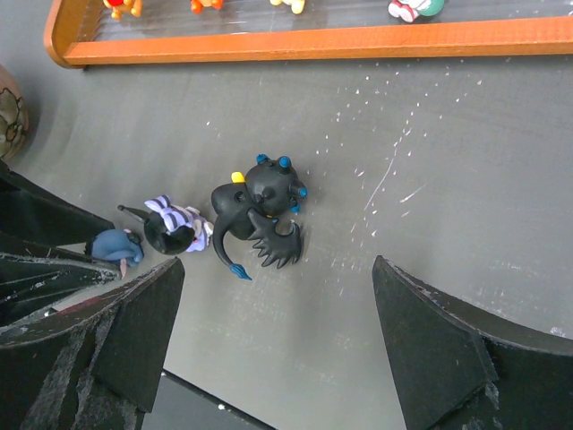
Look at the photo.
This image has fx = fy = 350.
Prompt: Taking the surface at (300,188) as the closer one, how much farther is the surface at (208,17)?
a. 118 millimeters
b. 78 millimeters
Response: b

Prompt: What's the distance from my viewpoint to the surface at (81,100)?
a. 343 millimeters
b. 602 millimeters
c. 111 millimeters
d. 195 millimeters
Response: a

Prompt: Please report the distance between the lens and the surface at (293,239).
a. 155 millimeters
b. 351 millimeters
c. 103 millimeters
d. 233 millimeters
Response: d

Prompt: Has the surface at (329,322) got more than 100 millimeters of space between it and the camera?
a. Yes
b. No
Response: a

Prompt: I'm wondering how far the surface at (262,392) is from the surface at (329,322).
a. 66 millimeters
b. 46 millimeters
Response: a

